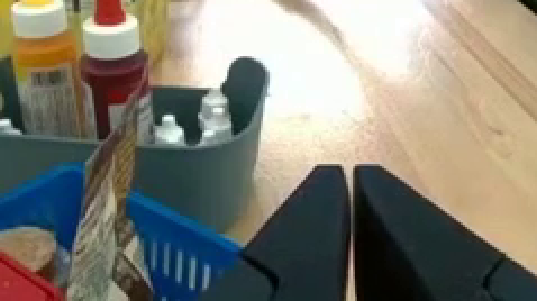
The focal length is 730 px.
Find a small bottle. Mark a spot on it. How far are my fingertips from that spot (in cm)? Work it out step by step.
Where the fingertips would meet: pixel (344, 198), depth ≈ 11.0 cm
Small bottle: pixel (117, 61), depth ≈ 35.5 cm
Ahead = object depth - fingertip depth = 35.5 - 11.0 = 24.5 cm
Right of the fingertips ≈ -8.7 cm
Down from the fingertips ≈ -2.3 cm
Distance = √(ahead² + right² + down²) = √(24.5² + (-8.7)² + (-2.3)²) = 26.1 cm
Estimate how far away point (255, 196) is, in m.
0.39
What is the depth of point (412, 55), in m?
0.57
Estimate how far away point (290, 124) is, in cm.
46.7
